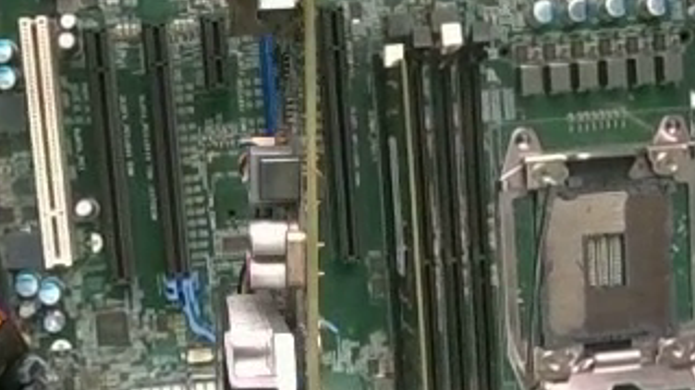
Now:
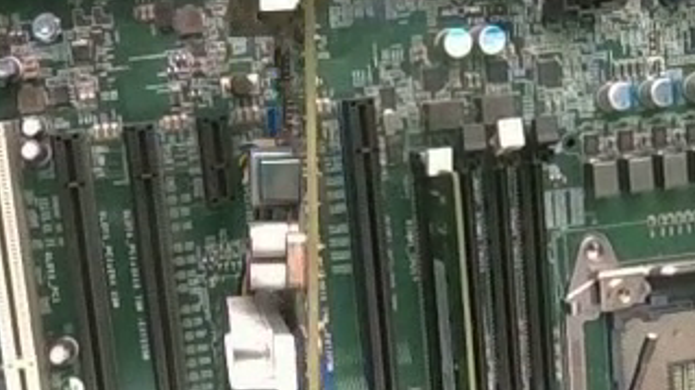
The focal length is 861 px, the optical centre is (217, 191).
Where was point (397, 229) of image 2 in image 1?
[361, 118]
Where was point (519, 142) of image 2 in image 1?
[459, 42]
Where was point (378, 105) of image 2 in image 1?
[347, 15]
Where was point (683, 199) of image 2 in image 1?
[595, 100]
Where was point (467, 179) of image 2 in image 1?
[417, 75]
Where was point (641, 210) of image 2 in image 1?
[562, 108]
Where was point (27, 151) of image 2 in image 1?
[64, 41]
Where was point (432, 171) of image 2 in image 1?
[388, 63]
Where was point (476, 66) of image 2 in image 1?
out of view
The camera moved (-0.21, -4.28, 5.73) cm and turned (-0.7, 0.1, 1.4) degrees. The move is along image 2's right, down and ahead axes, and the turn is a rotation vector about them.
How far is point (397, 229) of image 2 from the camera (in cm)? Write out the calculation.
Same point in image 1: (361, 118)
Lens distortion: small
Corrected for the turn = (361, 118) rotated by (0.7, -0.1, -1.4) degrees = (358, 104)
Parallax in y = 104 - 229 = -125 px
Pixels from centre = 104 - 191 = -87 px
Depth = (focal length × move down - pixels from centre × move ahead) / parallax = (861 × (-4.28) - (-87) × 5.73) / (-125) = (-3685.08 - (-498.51)) / (-125) = -3186.57 / (-125) = 25.5 cm
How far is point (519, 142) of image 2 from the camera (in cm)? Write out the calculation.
Same point in image 1: (459, 42)
Lens distortion: small
Corrected for the turn = (459, 42) rotated by (0.7, -0.1, -1.4) degrees = (454, 25)
Parallax in y = 25 - 142 = -117 px
Pixels from centre = 25 - 191 = -166 px
Depth = (focal length × move down - pixels from centre × move ahead) / parallax = (861 × (-4.28) - (-166) × 5.73) / (-117) = (-3685.08 - (-951.18)) / (-117) = -2733.9 / (-117) = 23.4 cm
